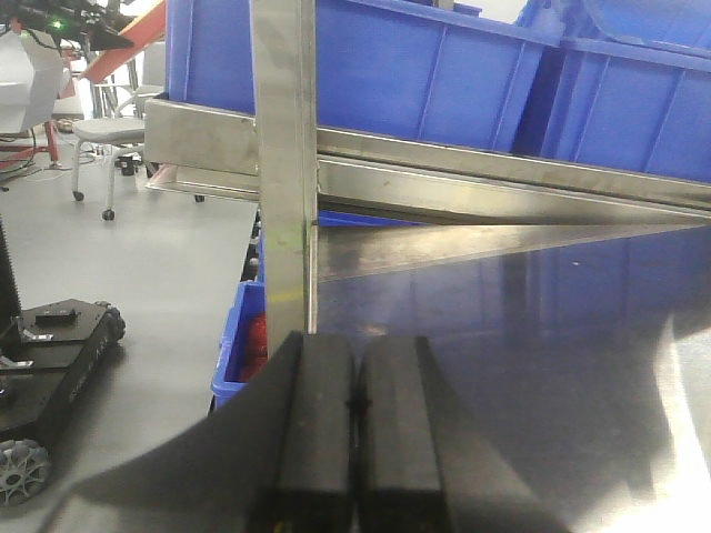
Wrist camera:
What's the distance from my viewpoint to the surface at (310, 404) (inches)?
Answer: About 3.5 in
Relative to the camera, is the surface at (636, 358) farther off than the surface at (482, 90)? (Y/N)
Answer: N
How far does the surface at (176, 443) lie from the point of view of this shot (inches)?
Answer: About 2.9 in
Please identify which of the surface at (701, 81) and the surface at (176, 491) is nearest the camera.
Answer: The surface at (176, 491)
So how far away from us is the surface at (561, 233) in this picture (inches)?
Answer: About 24.8 in
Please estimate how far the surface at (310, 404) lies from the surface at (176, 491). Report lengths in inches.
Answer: About 1.2 in
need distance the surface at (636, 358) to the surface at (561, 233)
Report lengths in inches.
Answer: About 10.0 in
